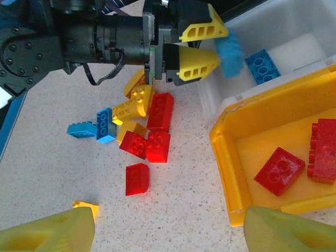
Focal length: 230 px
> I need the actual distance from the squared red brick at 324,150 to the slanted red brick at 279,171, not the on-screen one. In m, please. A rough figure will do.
0.05 metres
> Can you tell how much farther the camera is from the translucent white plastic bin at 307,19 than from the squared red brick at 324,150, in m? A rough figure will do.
0.06 metres
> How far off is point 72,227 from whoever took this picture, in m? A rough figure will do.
0.07 metres
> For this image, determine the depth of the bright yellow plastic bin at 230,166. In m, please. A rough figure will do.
0.27 metres
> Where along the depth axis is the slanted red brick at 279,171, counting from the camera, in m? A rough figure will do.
0.26 metres
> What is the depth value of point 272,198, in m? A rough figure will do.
0.27 metres
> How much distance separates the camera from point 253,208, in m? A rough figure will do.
0.08 metres
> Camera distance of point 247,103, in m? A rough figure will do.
0.25 metres
